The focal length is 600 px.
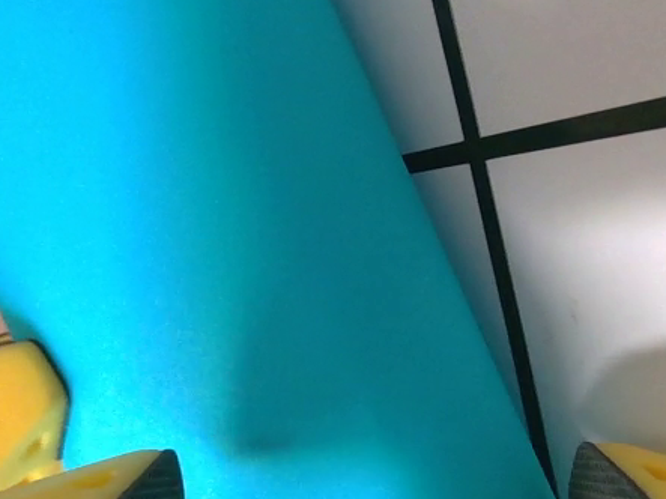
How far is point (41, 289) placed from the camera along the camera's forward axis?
0.12 meters

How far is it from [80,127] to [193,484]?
0.218 feet

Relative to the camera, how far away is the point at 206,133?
0.319 ft

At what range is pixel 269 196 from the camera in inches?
3.84

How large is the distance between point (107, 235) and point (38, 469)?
0.06m

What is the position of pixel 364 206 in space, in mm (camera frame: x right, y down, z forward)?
(6, -7, 102)

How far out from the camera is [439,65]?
0.10 m

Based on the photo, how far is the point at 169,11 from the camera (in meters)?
0.10

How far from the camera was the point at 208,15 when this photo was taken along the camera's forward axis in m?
0.10

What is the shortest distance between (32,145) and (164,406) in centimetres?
5.2

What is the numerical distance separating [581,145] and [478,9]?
0.090 ft

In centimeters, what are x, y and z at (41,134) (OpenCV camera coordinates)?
(-5.1, -2.0, 10.7)

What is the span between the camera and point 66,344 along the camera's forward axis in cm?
11.7

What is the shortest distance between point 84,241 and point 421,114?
0.215 feet

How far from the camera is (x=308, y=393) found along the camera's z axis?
98 mm

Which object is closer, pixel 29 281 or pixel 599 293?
pixel 599 293

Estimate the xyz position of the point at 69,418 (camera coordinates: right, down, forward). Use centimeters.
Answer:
(-5.3, 3.4, 12.2)

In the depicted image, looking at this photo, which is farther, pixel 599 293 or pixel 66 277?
pixel 66 277

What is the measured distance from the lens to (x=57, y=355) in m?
0.12

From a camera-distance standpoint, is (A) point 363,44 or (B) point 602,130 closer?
(B) point 602,130

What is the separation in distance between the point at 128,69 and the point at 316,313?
50 millimetres
